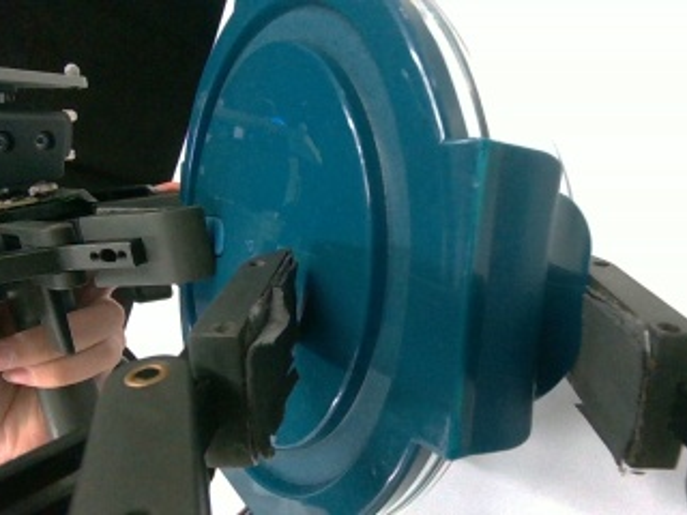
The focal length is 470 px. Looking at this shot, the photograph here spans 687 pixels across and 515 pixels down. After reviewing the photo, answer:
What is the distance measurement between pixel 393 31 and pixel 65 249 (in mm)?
130

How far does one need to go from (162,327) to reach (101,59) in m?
0.636

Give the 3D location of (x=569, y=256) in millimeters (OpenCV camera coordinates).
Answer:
(39, 0, 77)

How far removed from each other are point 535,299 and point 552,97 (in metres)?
0.121

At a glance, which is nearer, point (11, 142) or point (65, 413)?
point (11, 142)

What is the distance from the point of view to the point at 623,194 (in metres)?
0.135

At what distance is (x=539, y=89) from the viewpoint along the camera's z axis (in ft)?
0.542

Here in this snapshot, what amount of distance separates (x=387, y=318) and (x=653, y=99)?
118 mm

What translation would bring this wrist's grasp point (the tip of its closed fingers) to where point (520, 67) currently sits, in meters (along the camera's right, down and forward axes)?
(0.050, -0.080, 0.063)

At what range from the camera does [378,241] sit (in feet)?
0.258

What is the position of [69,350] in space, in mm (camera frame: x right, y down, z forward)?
(-102, 35, 184)

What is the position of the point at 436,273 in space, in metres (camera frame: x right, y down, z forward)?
(0.014, 0.002, 0.068)

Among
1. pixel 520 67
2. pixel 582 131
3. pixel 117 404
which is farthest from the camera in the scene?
pixel 520 67

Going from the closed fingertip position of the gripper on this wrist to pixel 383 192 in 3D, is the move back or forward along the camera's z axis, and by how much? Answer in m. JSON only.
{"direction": "back", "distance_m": 0.033}

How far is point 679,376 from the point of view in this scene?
63mm

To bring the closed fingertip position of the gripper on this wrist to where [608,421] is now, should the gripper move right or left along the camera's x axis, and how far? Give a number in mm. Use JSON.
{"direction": "right", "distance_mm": 24}

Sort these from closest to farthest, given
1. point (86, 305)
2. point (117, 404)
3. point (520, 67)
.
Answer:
1. point (117, 404)
2. point (520, 67)
3. point (86, 305)

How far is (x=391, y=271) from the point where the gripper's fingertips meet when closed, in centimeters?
3.6

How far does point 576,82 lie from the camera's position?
15.5 centimetres

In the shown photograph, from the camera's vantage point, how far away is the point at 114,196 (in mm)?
241

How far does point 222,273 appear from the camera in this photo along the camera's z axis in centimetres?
17.1

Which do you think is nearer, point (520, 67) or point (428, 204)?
point (428, 204)

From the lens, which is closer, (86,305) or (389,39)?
(389,39)

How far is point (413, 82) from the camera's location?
0.071 metres

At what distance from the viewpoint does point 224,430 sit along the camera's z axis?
72 millimetres

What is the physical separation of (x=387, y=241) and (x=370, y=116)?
0.073ft

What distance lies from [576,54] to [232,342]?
15.7 centimetres
